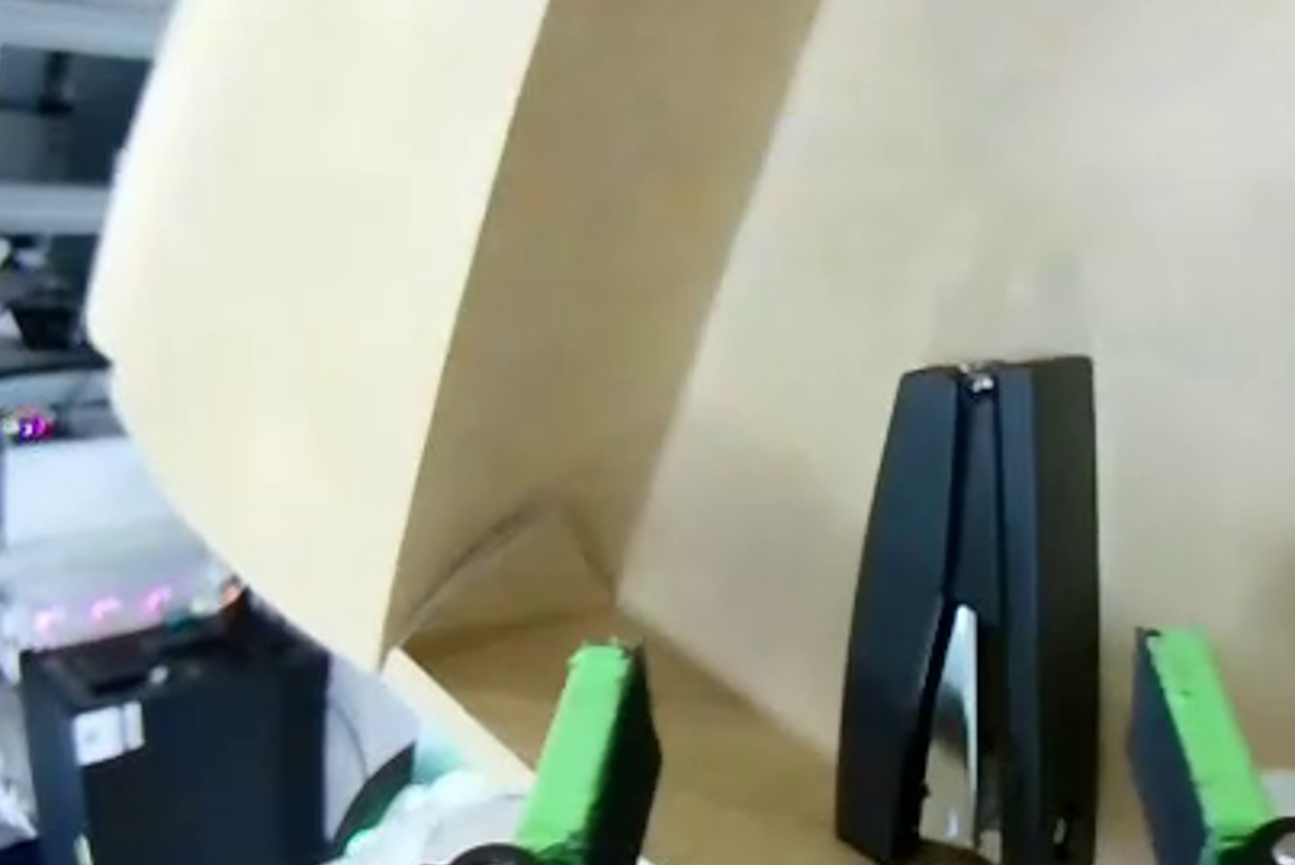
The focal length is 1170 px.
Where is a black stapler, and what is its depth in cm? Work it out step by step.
Position in the image: (968, 731)
Opposite edges: (853, 638), (1097, 638)
Apparent span = 1097 - 853 = 244 px
Real span: about 5.2 cm
Depth = focal length * real span / apparent span = 1170 * 5.2 / 244 = 24.9 cm
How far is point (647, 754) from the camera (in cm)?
14.7
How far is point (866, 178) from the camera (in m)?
0.269
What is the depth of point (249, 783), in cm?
166.4
